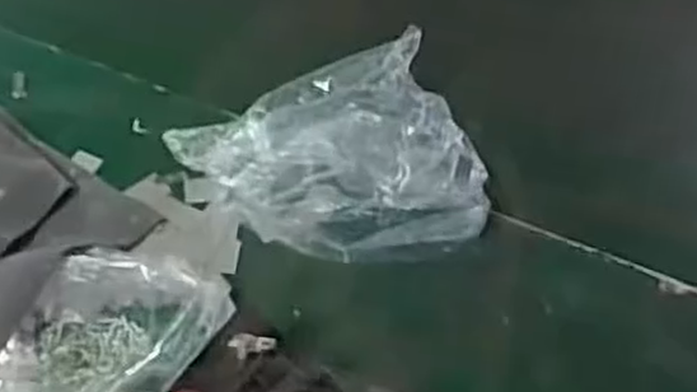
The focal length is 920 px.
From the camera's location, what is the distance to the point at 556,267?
0.66m

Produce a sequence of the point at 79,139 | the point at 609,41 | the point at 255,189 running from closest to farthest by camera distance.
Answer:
the point at 255,189
the point at 79,139
the point at 609,41

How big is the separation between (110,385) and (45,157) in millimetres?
203

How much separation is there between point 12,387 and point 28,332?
0.152 feet

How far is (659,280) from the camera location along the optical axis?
65.8cm

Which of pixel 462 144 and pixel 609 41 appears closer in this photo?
pixel 462 144

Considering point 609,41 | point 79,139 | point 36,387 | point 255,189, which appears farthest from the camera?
point 609,41

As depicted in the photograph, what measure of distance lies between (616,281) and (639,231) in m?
0.89

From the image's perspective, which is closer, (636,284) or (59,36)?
(636,284)

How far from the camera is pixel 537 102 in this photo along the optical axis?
141.4 cm

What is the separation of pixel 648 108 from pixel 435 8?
0.36m

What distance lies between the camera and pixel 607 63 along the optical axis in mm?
1369

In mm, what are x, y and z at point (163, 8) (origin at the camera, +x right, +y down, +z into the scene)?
(-303, -307, 1499)

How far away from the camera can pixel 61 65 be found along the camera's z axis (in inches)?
29.95

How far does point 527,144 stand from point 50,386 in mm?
1016

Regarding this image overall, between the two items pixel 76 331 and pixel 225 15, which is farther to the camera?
pixel 225 15

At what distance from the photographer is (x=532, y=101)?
141.7 centimetres

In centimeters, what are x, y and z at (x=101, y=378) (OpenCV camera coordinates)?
(-15.9, 11.8, 59.1)

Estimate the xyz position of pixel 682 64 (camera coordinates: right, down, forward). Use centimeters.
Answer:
(50.3, -19.8, 137.6)

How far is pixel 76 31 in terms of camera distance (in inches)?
58.82

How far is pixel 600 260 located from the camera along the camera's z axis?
66.3 centimetres

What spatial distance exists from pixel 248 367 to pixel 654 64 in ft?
3.44

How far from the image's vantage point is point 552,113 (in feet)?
4.67
